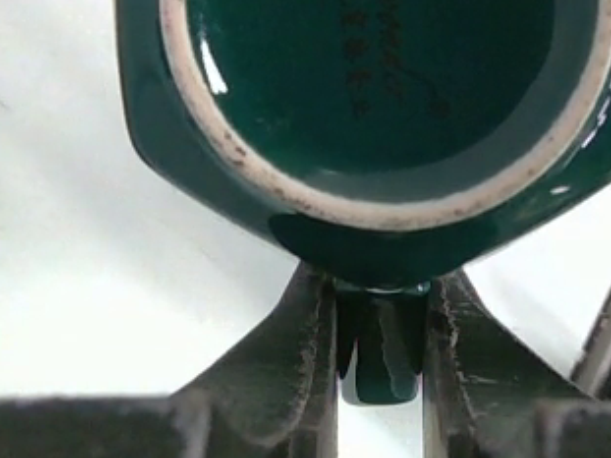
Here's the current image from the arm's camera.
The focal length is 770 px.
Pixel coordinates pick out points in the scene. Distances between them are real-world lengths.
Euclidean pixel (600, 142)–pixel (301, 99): 3.5 centimeters
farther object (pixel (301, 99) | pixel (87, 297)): Pixel (87, 297)
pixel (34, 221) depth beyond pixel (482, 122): 36.2 centimeters
